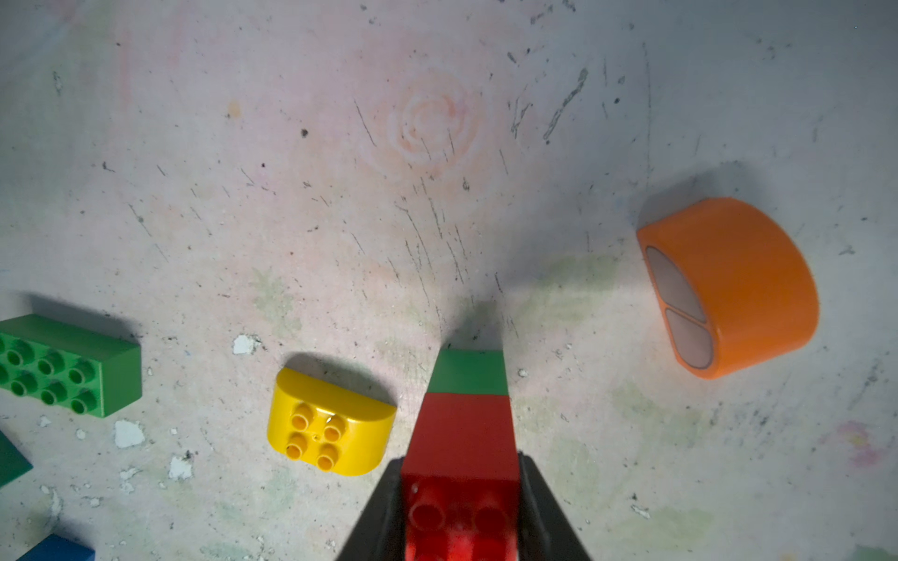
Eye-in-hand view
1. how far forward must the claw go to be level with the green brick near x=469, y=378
To be level with the green brick near x=469, y=378, the gripper must still advance 1.5 inches.
